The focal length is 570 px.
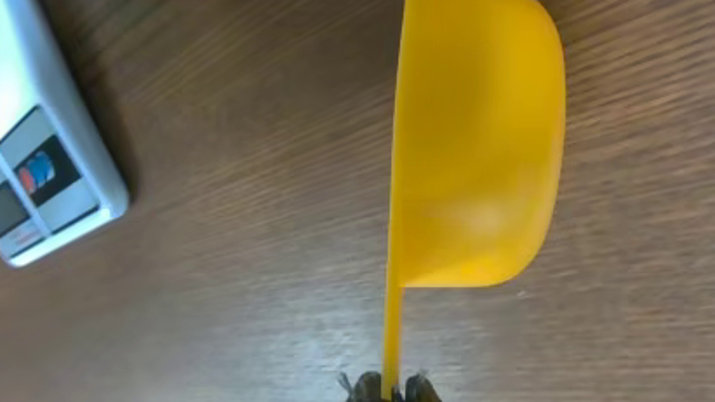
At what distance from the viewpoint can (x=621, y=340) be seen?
6.12 inches

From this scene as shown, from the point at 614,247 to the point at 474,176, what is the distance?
0.064m

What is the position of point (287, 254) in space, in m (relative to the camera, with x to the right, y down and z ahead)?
(-0.028, 0.022, 0.232)

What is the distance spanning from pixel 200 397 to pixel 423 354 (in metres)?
0.161

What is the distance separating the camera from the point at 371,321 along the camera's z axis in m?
0.214

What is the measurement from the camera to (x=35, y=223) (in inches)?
12.97

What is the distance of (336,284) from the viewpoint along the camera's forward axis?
0.220 meters

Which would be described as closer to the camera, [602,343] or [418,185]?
[418,185]

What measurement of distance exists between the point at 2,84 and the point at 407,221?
26.2 centimetres

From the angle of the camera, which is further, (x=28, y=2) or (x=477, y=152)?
(x=28, y=2)

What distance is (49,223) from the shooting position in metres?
0.320

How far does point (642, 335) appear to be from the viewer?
15.1 cm

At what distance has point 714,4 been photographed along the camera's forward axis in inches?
4.69

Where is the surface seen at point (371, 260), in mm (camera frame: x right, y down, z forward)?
(5, 21, 205)

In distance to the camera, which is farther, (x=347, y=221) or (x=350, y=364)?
(x=350, y=364)

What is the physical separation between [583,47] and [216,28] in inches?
5.50

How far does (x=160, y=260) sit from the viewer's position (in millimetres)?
293

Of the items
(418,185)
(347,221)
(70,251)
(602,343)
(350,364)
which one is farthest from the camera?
(70,251)

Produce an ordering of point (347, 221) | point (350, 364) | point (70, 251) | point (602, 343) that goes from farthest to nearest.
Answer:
point (70, 251) > point (350, 364) > point (347, 221) > point (602, 343)

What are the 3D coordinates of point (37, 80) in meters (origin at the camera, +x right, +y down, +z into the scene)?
(-0.147, -0.056, 0.271)

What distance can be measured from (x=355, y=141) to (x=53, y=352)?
33.9cm

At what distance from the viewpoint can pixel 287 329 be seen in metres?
0.247

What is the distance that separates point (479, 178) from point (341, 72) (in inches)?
3.65
